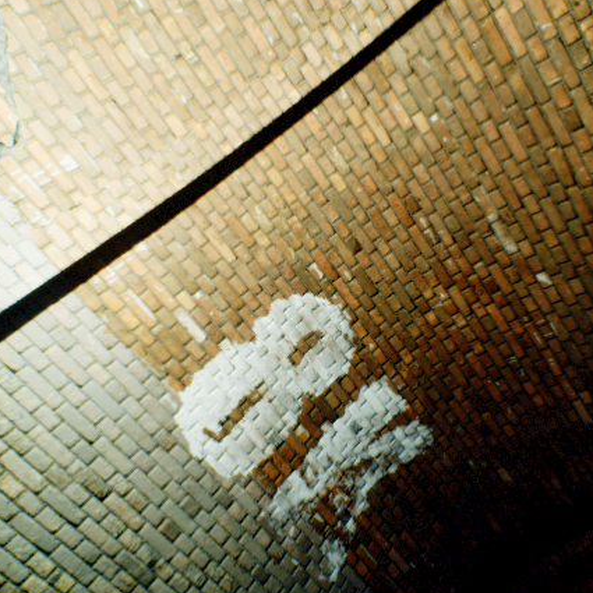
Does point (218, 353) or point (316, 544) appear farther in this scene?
point (316, 544)

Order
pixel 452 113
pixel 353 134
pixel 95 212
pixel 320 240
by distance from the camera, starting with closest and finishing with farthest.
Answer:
1. pixel 95 212
2. pixel 452 113
3. pixel 353 134
4. pixel 320 240

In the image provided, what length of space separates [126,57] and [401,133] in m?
1.97

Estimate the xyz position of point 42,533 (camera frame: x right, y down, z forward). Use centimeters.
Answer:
(-148, 140, 275)

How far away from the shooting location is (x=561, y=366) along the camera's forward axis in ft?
12.3

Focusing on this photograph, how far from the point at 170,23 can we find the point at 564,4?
244cm

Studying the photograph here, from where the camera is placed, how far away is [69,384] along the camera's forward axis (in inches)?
114

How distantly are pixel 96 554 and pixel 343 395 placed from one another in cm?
203

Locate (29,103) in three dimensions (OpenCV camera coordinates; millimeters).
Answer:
(-1647, -1202, 2913)

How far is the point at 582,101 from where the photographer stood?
99.9 inches

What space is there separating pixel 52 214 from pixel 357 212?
2115mm

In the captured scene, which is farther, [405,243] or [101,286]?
[405,243]

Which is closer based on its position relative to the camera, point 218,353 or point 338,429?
point 218,353

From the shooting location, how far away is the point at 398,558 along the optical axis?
3950 millimetres

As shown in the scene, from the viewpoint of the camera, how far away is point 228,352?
3.41 m

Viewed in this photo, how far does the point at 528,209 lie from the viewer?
321cm

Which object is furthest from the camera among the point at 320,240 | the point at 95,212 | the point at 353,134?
the point at 320,240

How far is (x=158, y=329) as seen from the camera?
320 cm

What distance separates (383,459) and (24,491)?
2661 mm

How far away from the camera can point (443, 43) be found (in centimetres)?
288

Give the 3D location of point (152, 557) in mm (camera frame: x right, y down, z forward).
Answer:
(-931, 1715, 3016)

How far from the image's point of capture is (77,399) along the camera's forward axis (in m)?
2.92

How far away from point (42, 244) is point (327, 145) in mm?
2015
